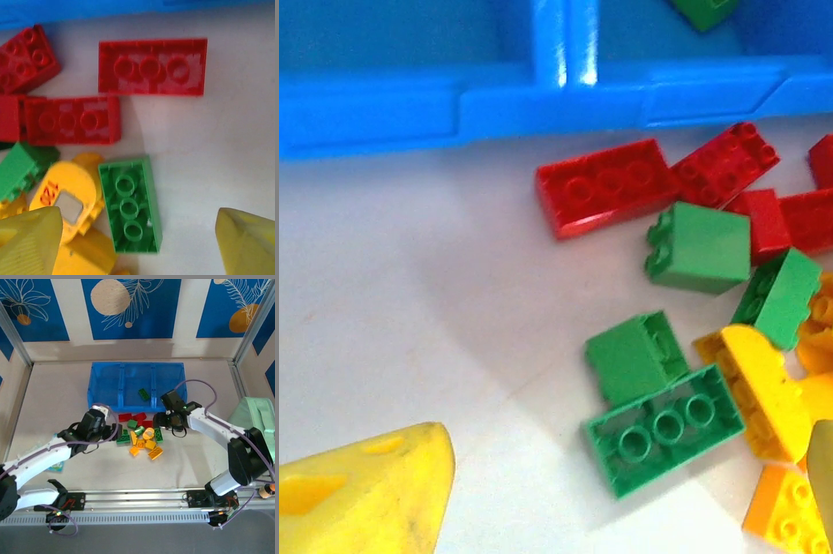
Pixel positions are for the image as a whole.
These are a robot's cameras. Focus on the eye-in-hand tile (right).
To point right at the red bricks seen at (604, 185), I need to shift 1.1 cm to the left and 1.7 cm up.
Centering the tool tip on the upturned green brick seen at (666, 431) calls for a sideways translation of 1.7 cm to the right.
The tray seen at (484, 111) is positioned to the gripper's left.
The approach-axis offset between the TCP and the tray seen at (484, 111) is 12.6 cm.
In the pointing direction, the distance still to close between the jaws and the upturned green brick seen at (666, 431) is 7.7 cm.
